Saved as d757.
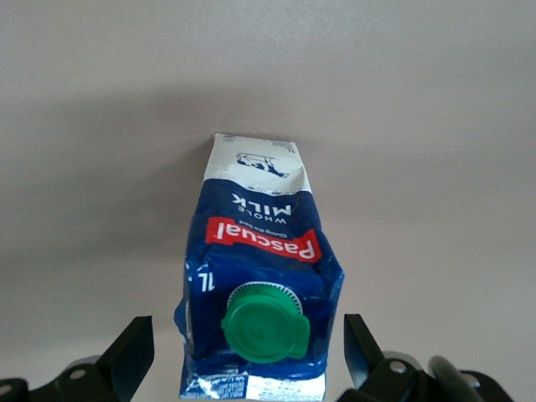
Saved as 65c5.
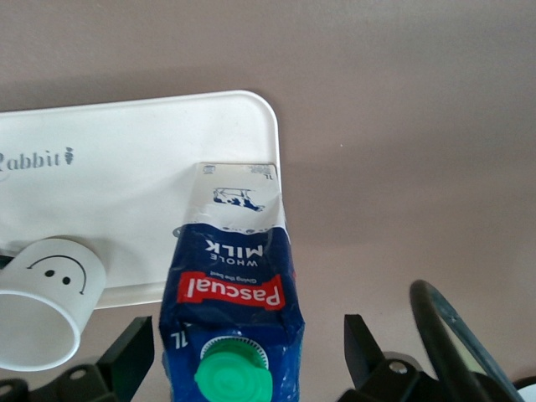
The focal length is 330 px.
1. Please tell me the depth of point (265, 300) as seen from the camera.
15.8 cm.
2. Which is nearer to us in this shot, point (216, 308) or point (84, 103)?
Point (216, 308).
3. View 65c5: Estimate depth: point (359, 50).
28.7 cm.
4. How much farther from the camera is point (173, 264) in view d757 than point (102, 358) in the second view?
23.6 cm.
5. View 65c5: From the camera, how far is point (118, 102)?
28.0 cm.
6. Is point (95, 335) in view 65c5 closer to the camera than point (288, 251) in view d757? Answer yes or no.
No.
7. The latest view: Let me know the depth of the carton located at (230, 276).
17.2 cm.
